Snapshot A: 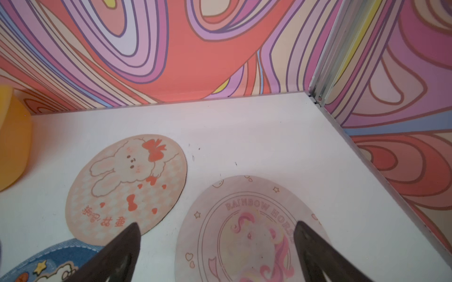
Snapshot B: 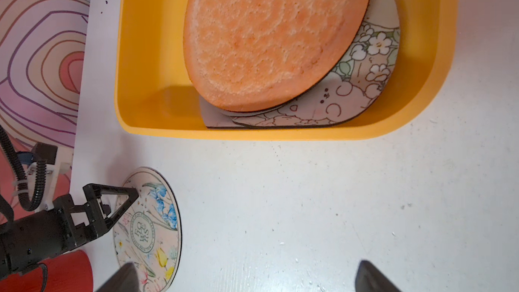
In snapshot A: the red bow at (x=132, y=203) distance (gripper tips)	17.9cm
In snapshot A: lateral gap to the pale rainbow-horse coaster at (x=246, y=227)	3.3cm to the right
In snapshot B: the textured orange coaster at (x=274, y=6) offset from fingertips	2.0cm to the right, 7.9cm up and 21.2cm forward
